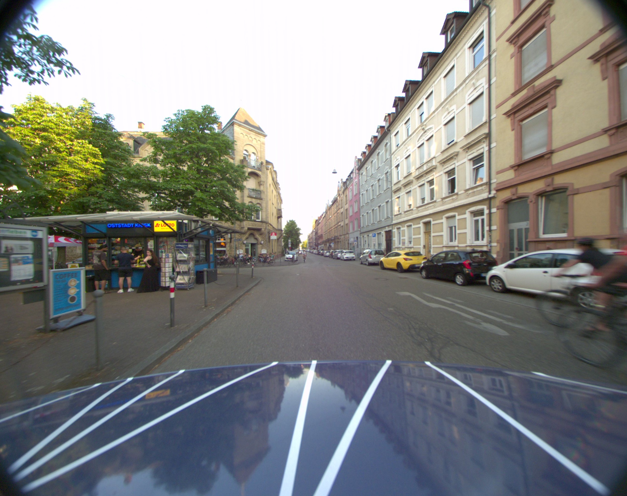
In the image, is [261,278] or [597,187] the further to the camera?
[261,278]

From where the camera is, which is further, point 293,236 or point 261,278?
point 293,236

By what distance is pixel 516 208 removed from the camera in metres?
11.3

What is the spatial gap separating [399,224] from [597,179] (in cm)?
1592

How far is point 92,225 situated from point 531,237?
1775 centimetres

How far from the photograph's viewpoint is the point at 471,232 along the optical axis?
14.1m

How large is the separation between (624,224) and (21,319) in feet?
60.0

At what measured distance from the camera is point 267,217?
30.0 metres

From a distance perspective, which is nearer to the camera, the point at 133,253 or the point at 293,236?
the point at 133,253

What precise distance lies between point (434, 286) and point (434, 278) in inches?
41.5

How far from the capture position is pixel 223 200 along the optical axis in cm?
1438

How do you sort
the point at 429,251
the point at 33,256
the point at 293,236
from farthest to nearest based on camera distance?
the point at 293,236 → the point at 429,251 → the point at 33,256

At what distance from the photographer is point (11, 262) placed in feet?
11.9

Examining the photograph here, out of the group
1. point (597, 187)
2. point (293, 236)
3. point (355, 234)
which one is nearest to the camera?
point (597, 187)

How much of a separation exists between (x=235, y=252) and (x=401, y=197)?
19.9 metres

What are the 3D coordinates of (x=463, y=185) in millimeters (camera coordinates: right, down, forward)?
(9841, -4273, 14537)

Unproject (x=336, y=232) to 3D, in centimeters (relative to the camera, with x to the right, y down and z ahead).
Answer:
(643, -527, 6559)

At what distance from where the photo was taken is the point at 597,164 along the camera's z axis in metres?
7.93

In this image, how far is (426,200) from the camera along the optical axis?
18.7 metres

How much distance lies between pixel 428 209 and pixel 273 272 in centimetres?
1381

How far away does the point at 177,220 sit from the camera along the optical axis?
25.4ft

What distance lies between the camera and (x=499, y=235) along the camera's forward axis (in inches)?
474

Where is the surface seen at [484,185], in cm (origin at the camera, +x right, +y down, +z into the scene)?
(982, -373, 1275)
